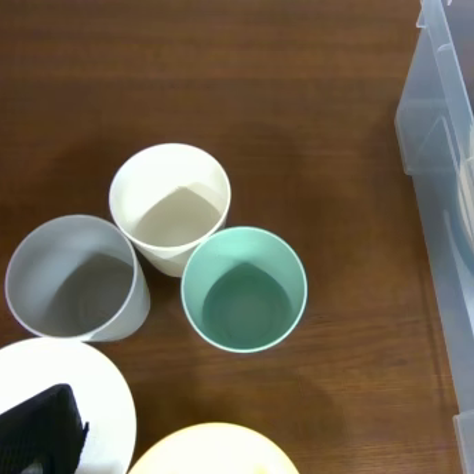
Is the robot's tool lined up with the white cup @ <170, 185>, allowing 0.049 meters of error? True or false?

false

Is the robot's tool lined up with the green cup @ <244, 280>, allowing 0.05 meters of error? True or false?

false

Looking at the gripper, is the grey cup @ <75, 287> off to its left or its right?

For the grey cup @ <75, 287>, it's left.

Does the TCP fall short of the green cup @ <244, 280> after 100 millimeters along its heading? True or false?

true

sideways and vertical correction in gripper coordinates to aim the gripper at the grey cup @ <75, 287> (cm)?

The sideways and vertical offset from the gripper's axis to the grey cup @ <75, 287> is 16.4 centimeters left and 9.7 centimeters down.

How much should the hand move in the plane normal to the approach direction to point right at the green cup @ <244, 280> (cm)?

The gripper should go 4.1 centimeters left and 10.3 centimeters down.

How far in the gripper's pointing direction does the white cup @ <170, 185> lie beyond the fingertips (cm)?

It's 24.7 centimeters.

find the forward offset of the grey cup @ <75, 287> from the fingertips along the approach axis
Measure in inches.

8.3 inches.

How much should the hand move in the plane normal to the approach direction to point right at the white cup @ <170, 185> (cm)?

The sideways and vertical offset from the gripper's axis to the white cup @ <170, 185> is 9.5 centimeters left and 3.1 centimeters down.

